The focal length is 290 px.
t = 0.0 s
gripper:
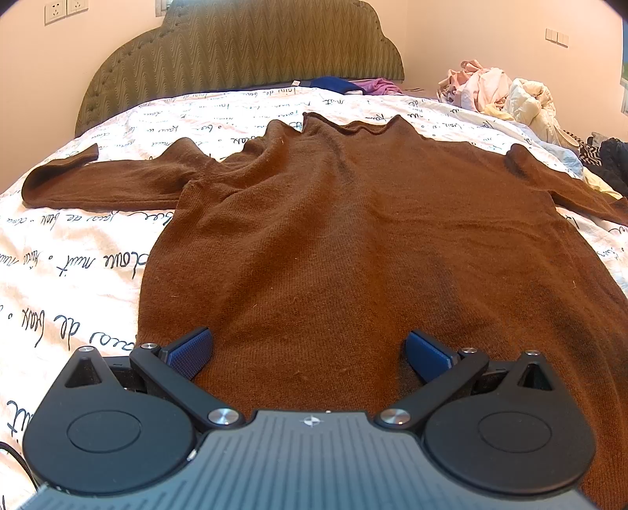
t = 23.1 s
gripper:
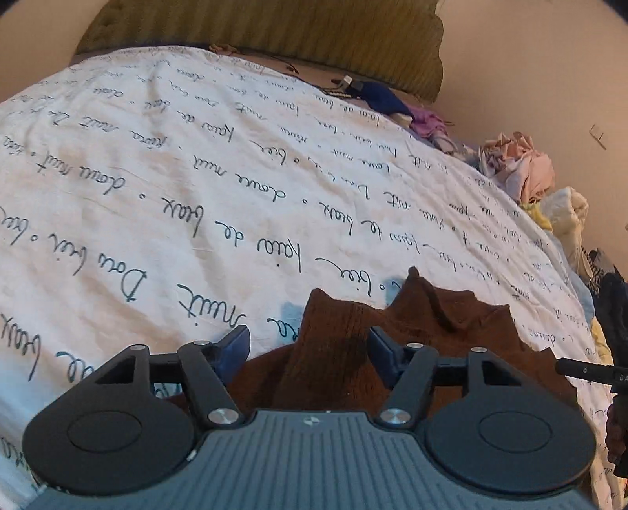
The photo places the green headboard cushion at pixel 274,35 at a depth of 78 cm.
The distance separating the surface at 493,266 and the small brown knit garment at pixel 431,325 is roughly 21 cm.
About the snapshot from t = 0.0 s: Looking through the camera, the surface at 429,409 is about 6 cm away.
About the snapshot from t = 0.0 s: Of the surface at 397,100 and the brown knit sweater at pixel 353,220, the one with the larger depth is the surface at 397,100.
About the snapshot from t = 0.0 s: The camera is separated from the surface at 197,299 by 15 cm.
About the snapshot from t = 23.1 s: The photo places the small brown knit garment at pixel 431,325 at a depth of 22 cm.
